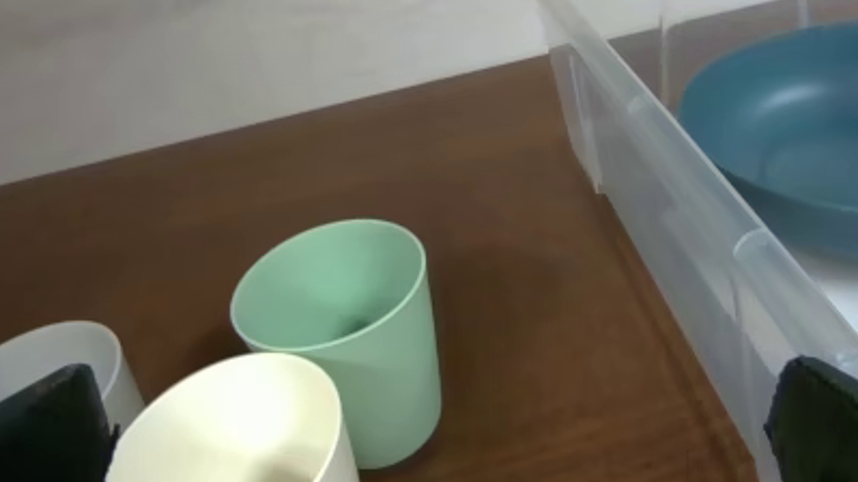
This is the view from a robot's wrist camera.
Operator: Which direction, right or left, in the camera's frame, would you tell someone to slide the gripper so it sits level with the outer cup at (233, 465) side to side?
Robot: left
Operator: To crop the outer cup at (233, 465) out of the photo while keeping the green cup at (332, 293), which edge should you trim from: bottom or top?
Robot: bottom
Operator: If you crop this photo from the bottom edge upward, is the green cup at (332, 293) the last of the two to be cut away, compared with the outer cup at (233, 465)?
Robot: yes
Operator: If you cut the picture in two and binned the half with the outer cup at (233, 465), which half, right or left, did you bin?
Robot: left
